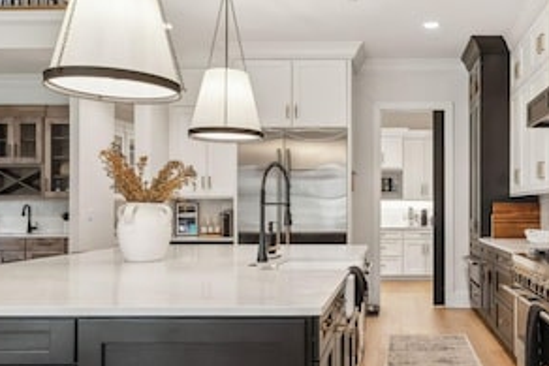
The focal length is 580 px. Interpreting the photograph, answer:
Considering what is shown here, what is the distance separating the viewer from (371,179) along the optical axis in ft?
21.2

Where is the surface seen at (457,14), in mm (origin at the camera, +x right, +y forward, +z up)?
(1550, 4732, 1429)

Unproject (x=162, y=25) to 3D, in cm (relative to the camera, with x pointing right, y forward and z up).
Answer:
(-40, 235, 59)

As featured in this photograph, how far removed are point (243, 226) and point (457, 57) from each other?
2.93 metres

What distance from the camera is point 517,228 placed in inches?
199

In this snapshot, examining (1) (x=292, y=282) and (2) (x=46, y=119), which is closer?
(1) (x=292, y=282)

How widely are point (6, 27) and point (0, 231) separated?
257cm

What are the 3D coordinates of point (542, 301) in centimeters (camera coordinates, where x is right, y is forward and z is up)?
(140, 281, -62)

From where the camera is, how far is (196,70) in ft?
21.0

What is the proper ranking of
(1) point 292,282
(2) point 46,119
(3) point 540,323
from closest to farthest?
(1) point 292,282, (3) point 540,323, (2) point 46,119

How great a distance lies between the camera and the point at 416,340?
15.5 ft

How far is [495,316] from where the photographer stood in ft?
14.6

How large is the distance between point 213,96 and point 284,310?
203 centimetres

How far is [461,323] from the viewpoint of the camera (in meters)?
5.35

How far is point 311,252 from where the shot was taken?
3.71 meters

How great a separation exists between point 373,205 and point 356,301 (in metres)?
3.82

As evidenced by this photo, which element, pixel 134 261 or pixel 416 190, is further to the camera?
pixel 416 190

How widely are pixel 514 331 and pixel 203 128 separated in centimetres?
234

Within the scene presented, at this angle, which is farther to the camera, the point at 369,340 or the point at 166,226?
the point at 369,340

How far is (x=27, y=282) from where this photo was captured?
94.6 inches

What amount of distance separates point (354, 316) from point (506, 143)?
10.3ft

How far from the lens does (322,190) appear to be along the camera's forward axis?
573cm

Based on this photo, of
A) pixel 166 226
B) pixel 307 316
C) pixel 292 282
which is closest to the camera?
pixel 307 316
